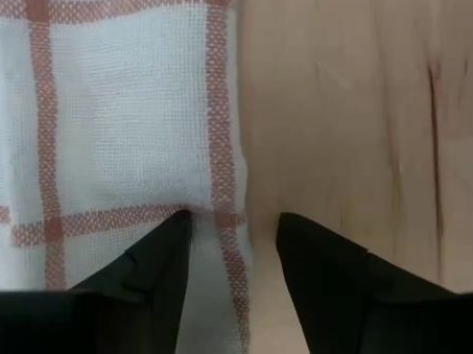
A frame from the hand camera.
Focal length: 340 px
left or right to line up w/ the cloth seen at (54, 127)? left
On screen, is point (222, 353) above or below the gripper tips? below
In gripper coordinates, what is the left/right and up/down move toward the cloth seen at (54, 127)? 58 mm to the left; 31 mm up
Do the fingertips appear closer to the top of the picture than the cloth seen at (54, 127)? no
